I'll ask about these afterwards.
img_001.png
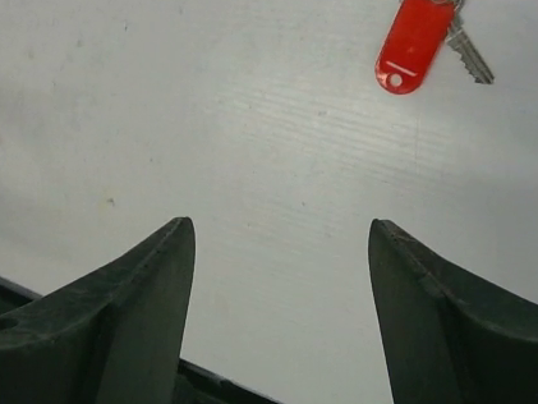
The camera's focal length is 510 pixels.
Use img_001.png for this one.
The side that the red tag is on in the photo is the right.
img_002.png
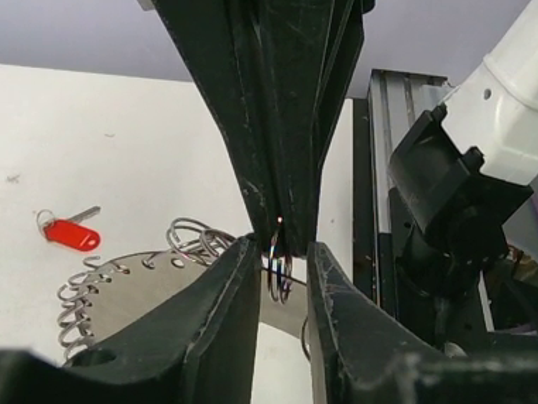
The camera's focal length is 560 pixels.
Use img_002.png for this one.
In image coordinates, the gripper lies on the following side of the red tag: right.
